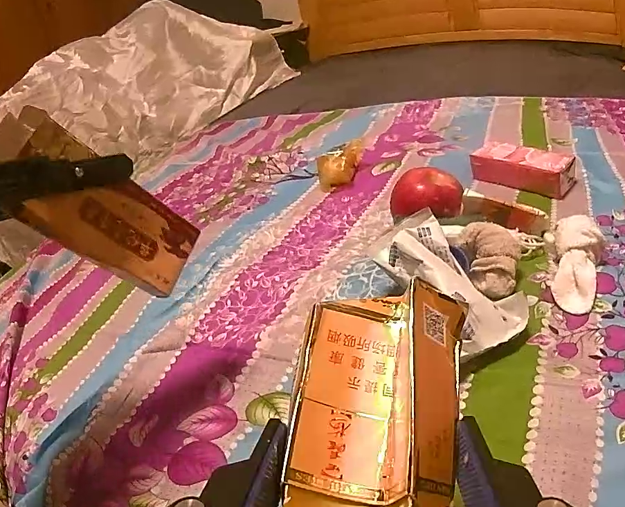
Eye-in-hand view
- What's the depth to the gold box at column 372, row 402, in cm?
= 10.8
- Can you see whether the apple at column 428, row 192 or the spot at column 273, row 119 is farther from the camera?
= spot at column 273, row 119
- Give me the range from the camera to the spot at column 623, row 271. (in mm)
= 293
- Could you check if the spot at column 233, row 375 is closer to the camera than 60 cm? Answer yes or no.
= yes
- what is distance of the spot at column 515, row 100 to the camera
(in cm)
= 81.3
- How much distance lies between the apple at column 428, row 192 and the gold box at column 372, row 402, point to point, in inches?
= 13.3
